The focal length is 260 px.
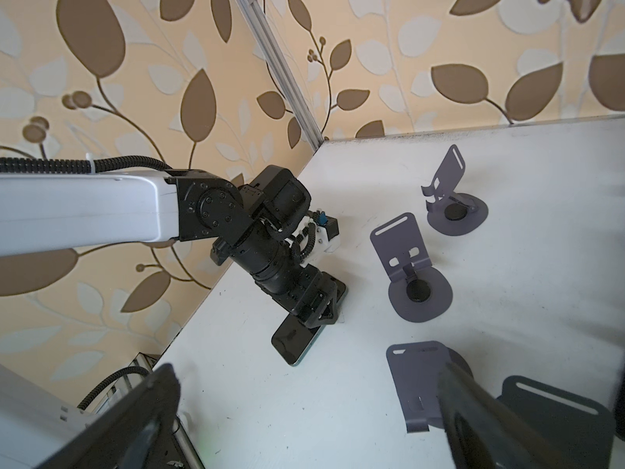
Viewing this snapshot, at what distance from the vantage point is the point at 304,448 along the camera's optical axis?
0.338 m

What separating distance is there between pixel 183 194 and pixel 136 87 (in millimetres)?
427

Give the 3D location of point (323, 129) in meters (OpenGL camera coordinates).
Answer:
(0.035, 0.314, -0.829)

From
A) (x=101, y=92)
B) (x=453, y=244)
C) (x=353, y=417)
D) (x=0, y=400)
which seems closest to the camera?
(x=0, y=400)

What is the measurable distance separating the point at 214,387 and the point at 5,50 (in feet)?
1.959

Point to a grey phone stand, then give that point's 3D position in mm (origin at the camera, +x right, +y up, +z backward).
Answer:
[415, 382], at (101, -136, -266)

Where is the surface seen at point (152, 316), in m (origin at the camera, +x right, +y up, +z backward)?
(-0.374, -0.179, -0.612)

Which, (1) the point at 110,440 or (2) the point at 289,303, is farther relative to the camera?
(2) the point at 289,303

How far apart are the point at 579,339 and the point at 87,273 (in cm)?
75.4

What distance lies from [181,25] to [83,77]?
222 mm

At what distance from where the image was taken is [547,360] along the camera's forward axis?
0.281 m

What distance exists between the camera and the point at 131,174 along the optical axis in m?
0.229

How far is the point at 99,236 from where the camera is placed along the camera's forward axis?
217mm

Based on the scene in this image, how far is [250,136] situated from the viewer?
0.713 meters

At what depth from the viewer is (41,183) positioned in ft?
0.618

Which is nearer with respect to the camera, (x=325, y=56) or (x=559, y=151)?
(x=559, y=151)

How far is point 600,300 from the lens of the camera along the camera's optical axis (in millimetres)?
289

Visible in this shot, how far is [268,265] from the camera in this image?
33.3 centimetres
